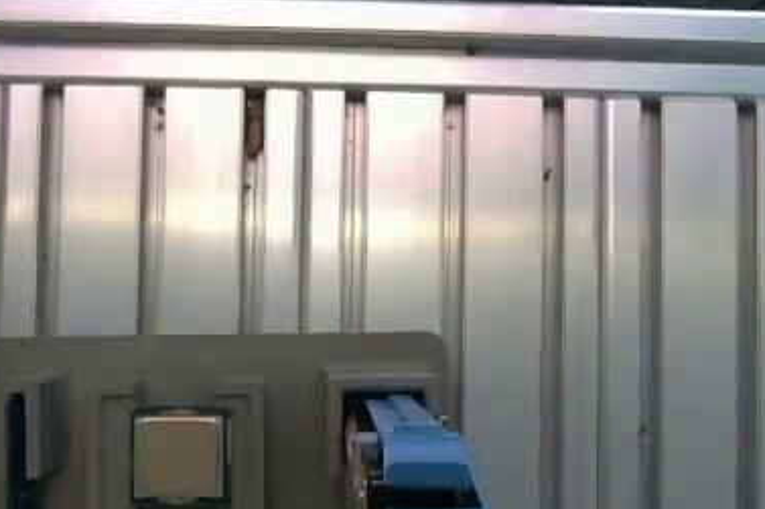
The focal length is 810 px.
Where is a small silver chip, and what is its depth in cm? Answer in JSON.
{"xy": [179, 447], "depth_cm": 29.3}
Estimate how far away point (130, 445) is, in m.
0.30
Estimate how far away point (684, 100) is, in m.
0.33
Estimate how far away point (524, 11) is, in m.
0.32
